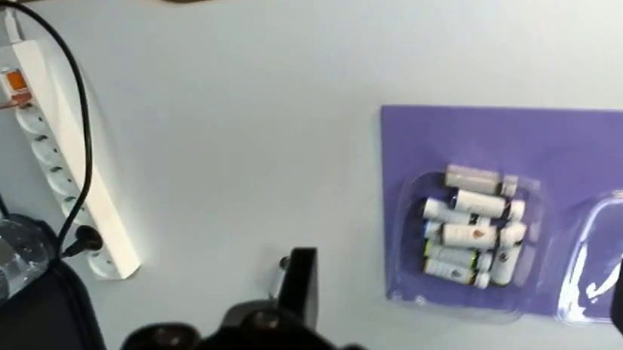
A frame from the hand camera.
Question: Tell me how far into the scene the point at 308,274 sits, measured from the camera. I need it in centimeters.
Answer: 13.8 centimetres

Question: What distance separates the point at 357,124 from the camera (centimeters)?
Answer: 61.8 centimetres

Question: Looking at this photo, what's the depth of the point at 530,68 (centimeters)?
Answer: 53.5 centimetres

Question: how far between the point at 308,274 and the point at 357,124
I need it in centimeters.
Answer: 49.0 centimetres

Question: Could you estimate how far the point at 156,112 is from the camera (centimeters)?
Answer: 69.3 centimetres

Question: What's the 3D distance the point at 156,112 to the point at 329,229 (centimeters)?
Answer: 25.1 centimetres

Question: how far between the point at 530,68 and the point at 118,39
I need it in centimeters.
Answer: 45.9 centimetres

